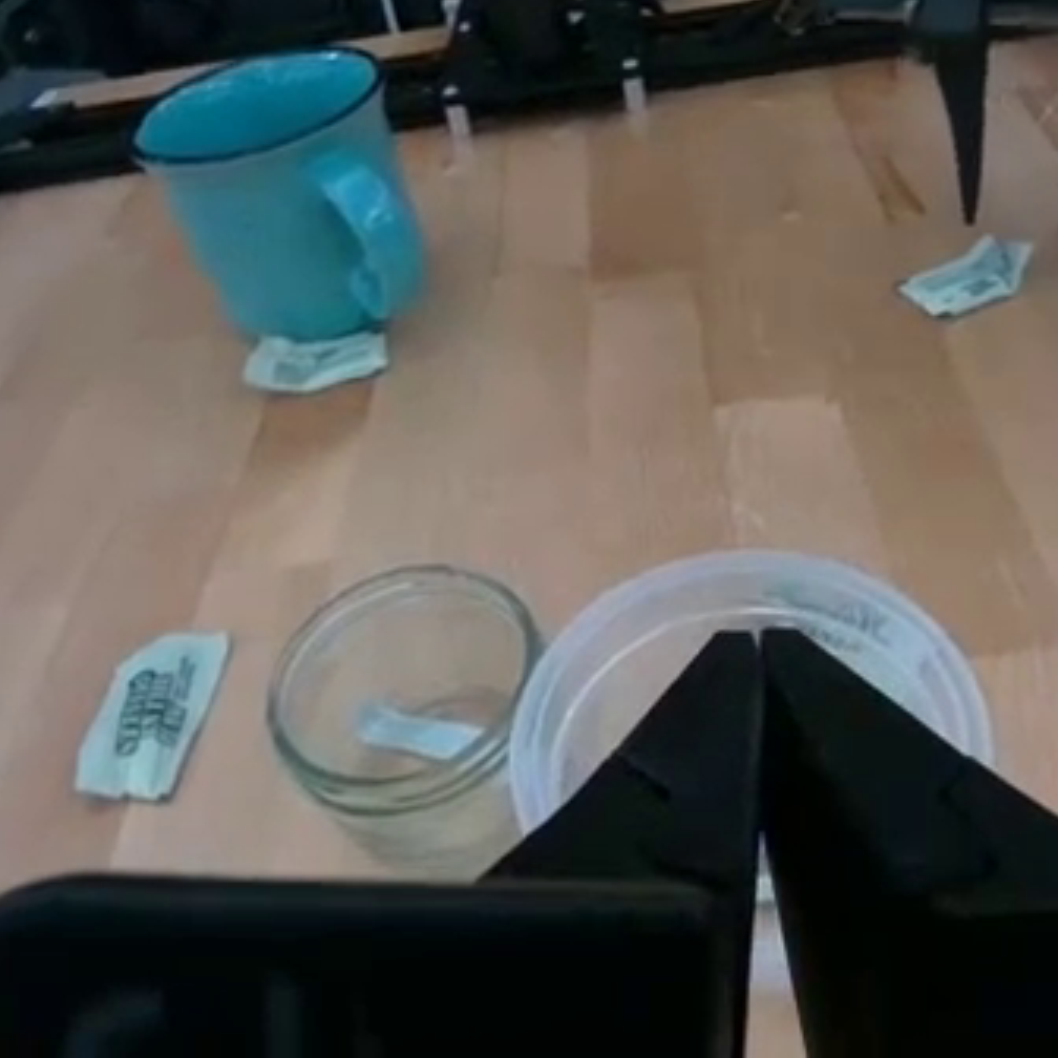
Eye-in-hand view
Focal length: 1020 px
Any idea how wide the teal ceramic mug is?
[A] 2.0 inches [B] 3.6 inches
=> [B] 3.6 inches
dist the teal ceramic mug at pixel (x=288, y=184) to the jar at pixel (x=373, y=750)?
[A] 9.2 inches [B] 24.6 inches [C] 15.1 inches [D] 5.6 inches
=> [A] 9.2 inches
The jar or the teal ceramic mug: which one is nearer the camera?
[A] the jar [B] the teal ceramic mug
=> [A] the jar
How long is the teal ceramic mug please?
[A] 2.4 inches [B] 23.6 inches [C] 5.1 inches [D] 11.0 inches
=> [C] 5.1 inches
